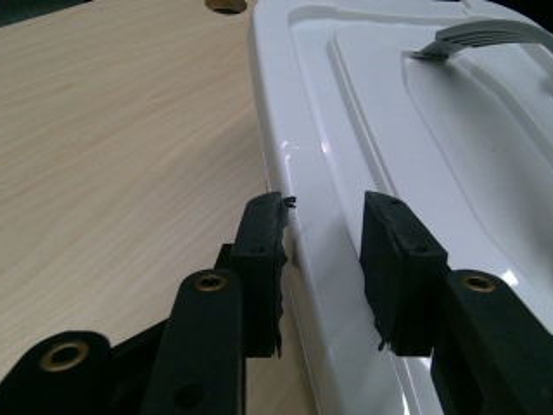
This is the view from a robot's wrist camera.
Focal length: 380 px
Depth to point (x=83, y=261), please. (Unit: cm) 23 centimetres
Depth to point (x=45, y=291), please. (Unit: cm) 22 centimetres
Depth to point (x=344, y=70), please. (Unit: cm) 19 centimetres
Depth to point (x=310, y=336), please. (Unit: cm) 10 centimetres
Depth to point (x=495, y=191), please. (Unit: cm) 18 centimetres
Depth to point (x=424, y=389), please. (Unit: cm) 9 centimetres
What's the distance from my viewpoint to point (x=372, y=127)? (Unit: cm) 18 centimetres
